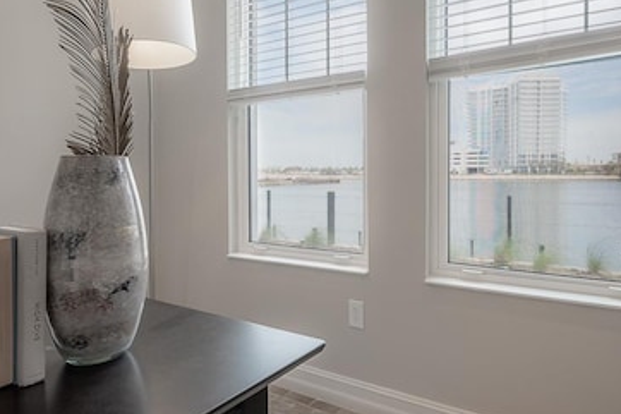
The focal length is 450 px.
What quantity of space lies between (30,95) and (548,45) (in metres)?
2.33

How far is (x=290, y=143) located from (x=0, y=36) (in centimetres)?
140

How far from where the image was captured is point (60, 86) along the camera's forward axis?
2.40 m

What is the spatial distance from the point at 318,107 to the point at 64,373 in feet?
5.44

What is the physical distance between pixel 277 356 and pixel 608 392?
1234 millimetres

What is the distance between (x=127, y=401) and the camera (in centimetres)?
76

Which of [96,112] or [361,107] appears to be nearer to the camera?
[96,112]

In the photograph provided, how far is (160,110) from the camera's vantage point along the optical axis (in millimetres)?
2802

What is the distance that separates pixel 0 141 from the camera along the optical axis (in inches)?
87.1

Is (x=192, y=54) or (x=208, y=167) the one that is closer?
(x=192, y=54)

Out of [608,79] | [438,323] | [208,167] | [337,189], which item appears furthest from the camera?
[208,167]

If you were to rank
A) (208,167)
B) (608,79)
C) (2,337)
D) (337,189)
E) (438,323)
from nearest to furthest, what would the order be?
(2,337)
(608,79)
(438,323)
(337,189)
(208,167)

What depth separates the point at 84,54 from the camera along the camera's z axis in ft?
2.77

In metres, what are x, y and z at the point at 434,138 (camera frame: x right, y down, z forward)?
(0.52, -0.29, 1.82)

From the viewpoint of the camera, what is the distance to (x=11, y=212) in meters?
2.28

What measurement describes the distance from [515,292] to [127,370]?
1305 mm

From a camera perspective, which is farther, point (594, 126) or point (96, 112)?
point (594, 126)

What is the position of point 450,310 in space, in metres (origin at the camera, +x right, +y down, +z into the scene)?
(0.56, 0.40, 1.77)

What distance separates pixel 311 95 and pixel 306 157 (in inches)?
12.4

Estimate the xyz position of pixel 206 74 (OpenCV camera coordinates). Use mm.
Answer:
(-569, -748, 2554)

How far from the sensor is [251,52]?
2439 mm

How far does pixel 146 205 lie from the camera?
2.86 meters

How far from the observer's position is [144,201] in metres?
2.86
